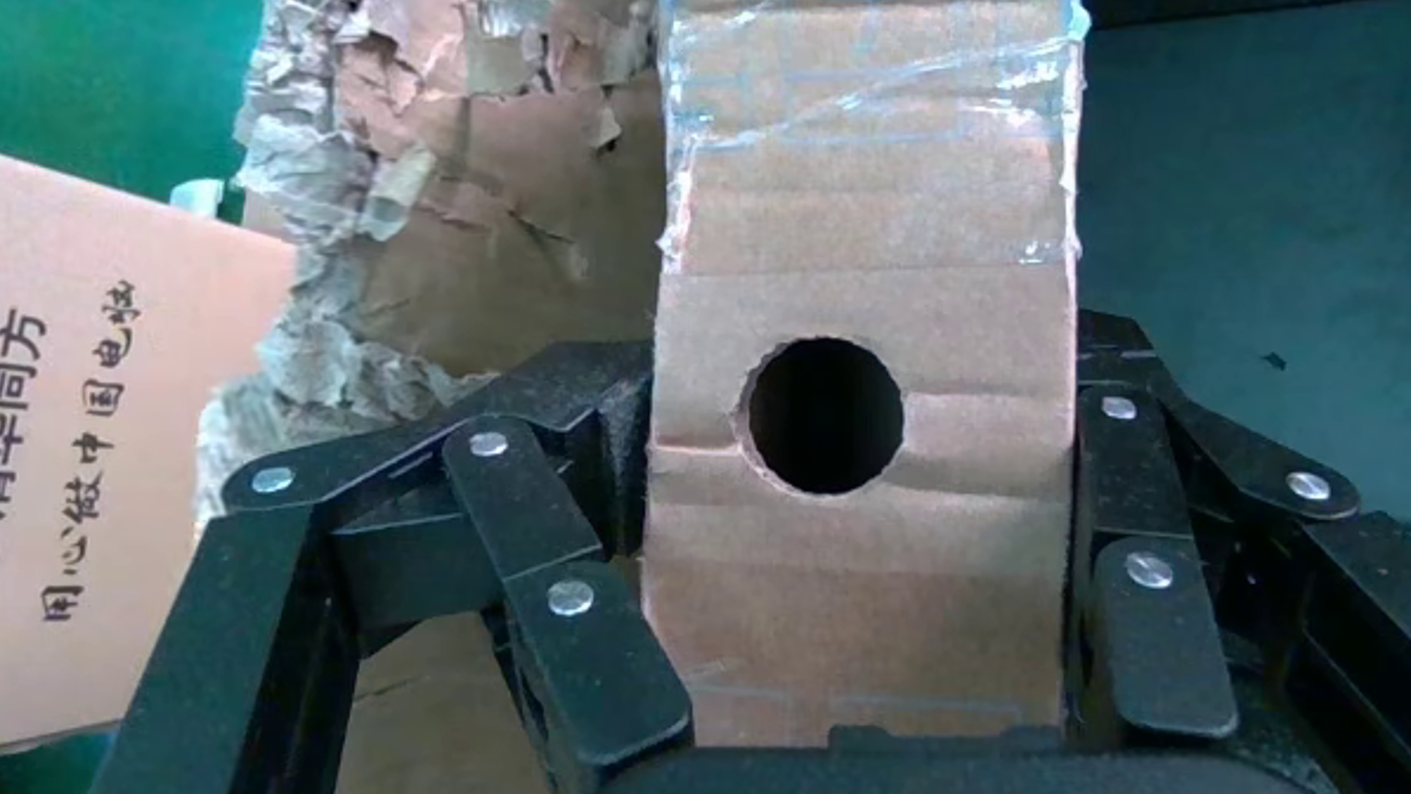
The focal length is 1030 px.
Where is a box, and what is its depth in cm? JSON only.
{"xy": [46, 306], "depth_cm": 76.7}
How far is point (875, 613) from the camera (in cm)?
12.7
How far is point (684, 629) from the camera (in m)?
0.13
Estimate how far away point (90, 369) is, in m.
0.79
